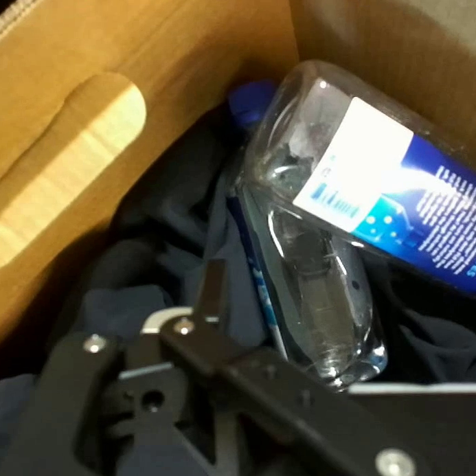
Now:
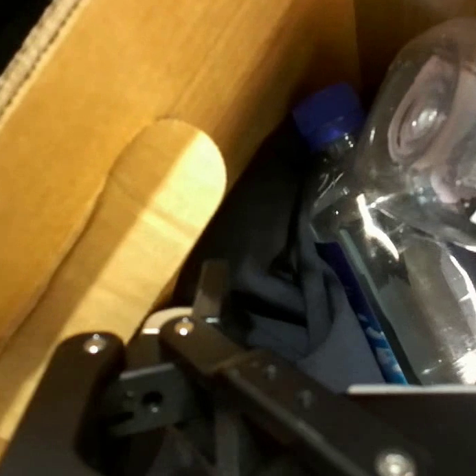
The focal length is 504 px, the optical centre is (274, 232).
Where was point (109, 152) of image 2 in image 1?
[66, 85]
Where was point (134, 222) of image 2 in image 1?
[76, 137]
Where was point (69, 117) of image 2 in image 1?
[39, 52]
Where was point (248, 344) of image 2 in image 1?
[156, 260]
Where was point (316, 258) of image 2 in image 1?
[224, 207]
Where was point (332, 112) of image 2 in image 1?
[254, 101]
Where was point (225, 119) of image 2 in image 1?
[167, 89]
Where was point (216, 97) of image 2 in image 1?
[158, 68]
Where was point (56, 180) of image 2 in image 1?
[25, 92]
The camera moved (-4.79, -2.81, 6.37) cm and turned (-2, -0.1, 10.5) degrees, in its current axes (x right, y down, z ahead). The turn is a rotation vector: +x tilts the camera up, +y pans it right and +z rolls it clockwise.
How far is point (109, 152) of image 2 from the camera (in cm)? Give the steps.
Same point in image 1: (66, 85)
Lens distortion: small
Without the rotation = (66, 85) rotated by (2, 0.1, -10.5) degrees = (40, 107)
Disparity in x = 40 - 109 = -69 px
Pixels from centre = 40 - 274 = -234 px
Depth = (focal length · move right - pixels from centre · move ahead) / disparity = (504 · (-4.79) - (-234) · 6.37) / (-69) = (-2414.16 - (-1490.58)) / (-69) = -923.58 / (-69) = 13.4 cm
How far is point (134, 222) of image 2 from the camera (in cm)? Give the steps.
Same point in image 1: (76, 137)
Lens distortion: small
Without the rotation = (76, 137) rotated by (2, 0.1, -10.5) degrees = (60, 157)
Disparity in x = 60 - 134 = -74 px
Pixels from centre = 60 - 274 = -214 px
Depth = (focal length · move right - pixels from centre · move ahead) / disparity = (504 · (-4.79) - (-214) · 6.37) / (-74) = (-2414.16 - (-1363.18)) / (-74) = -1050.98 / (-74) = 14.2 cm
